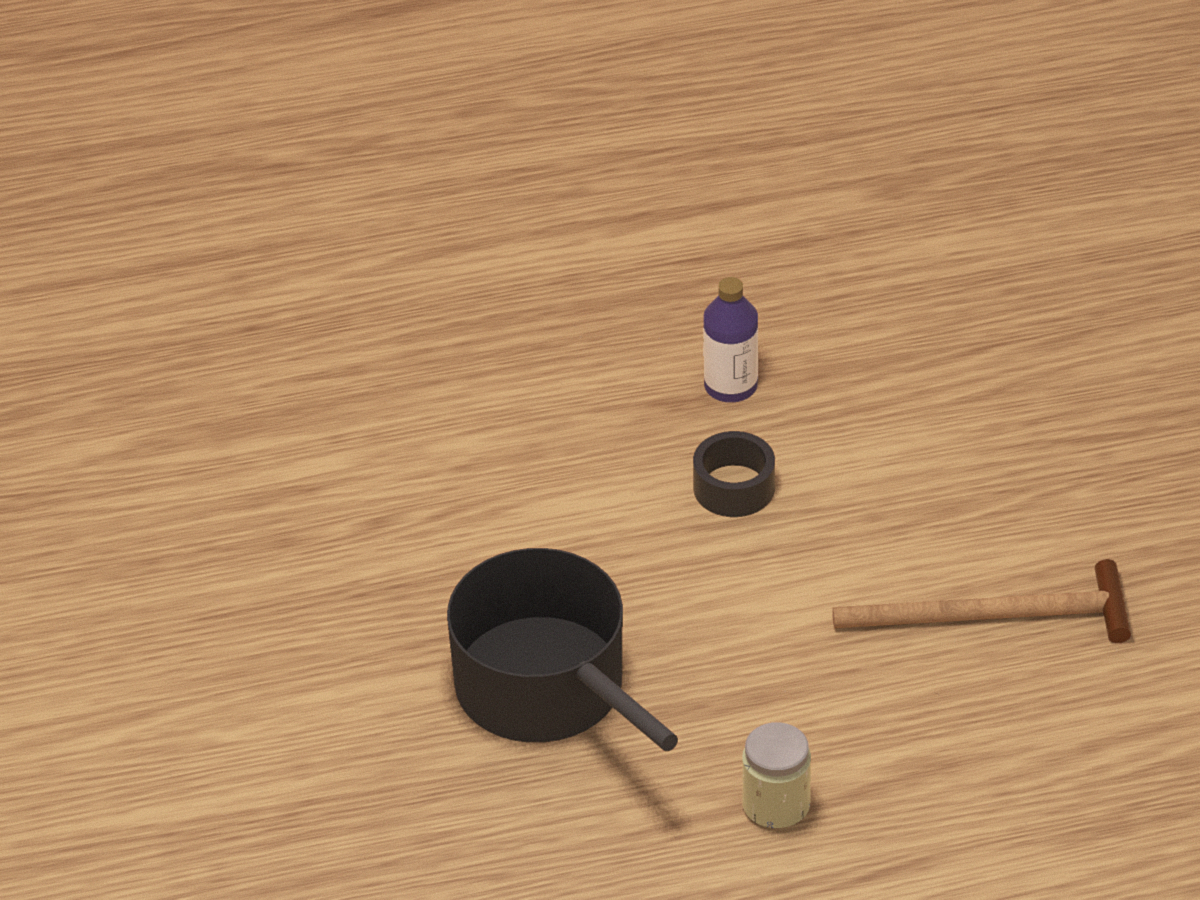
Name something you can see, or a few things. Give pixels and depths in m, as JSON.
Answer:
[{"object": "pot", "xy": [541, 648], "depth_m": 4.904}]

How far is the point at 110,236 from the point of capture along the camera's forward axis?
5434mm

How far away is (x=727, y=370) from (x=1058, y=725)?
649 mm

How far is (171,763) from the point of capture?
4798mm

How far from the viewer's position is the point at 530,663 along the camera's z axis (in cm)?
488.8

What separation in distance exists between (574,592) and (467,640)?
0.445 feet

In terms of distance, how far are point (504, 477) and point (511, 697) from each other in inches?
16.96

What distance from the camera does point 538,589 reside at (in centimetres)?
490.8

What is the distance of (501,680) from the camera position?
4740mm

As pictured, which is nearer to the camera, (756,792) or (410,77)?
(756,792)

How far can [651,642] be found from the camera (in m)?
4.91

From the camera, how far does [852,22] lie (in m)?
5.71

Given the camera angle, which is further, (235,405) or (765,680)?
(235,405)

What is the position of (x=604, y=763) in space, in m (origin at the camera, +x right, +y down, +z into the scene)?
(0.005, 0.354, 4.783)

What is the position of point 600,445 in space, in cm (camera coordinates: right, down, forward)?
(0.1, -0.5, 514.4)

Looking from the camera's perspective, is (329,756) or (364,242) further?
(364,242)

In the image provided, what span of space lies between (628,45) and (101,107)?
2.325 ft

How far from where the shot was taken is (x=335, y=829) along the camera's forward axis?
4723 mm
